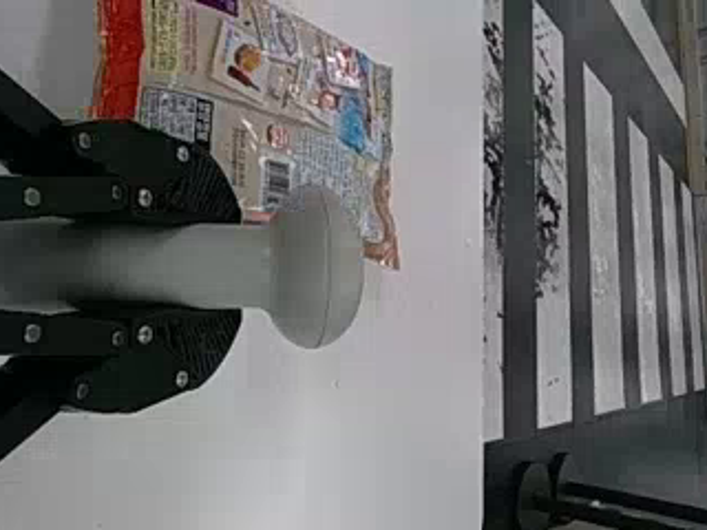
Query: Which is at less depth: the surface at (613, 228) or the surface at (252, 385)?
Result: The surface at (252, 385).
Query: What distance separates the surface at (241, 385) from the camera, in m?
Result: 0.32 metres.
Query: Find the distance between the surface at (252, 385) and the surface at (613, 228). Use m.
Result: 3.35 metres.
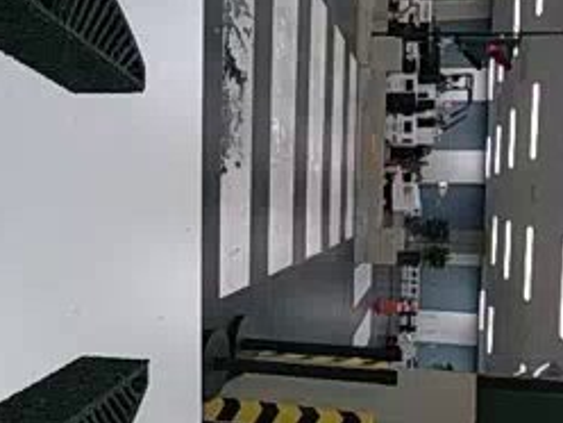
Query: Which is at less depth: the surface at (425, 412) or the surface at (112, 312)?
Result: The surface at (112, 312).
Query: What distance separates the surface at (541, 151) from the camera, in m?
Result: 7.34 metres.
Query: Find the distance between the surface at (207, 167) and the surface at (187, 287). Use m.
Result: 1.78 metres.
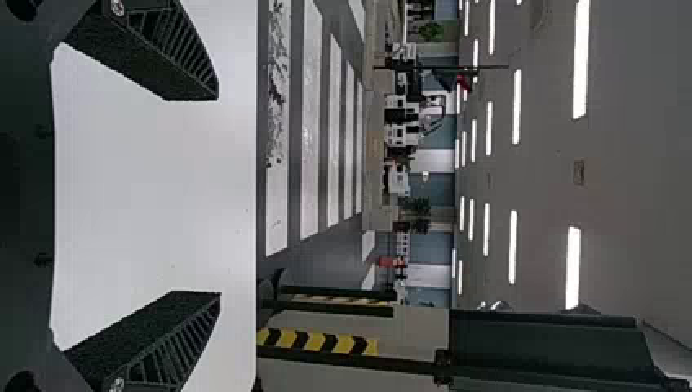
Query: Which is at less depth: the surface at (609, 335) or the surface at (652, 280)?
Result: The surface at (609, 335).
Query: What distance separates the surface at (392, 102) from the camera, in m?
Result: 8.91 metres.
Query: Find the distance between the surface at (609, 335) and the surface at (549, 18). Use m.
Result: 4.70 metres.
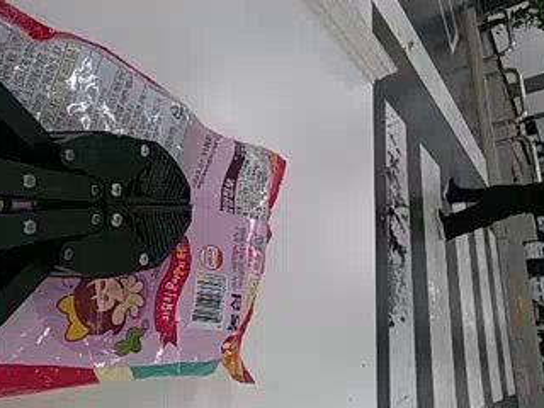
Query: Which is at less depth: the surface at (522, 315) or the surface at (390, 165)?
Result: The surface at (390, 165).
Query: What distance separates the surface at (383, 322) from the camera, in m?
Result: 2.09 metres.
Query: Find the distance between the surface at (383, 322) and the surface at (39, 383). Use m.
Result: 2.13 metres.
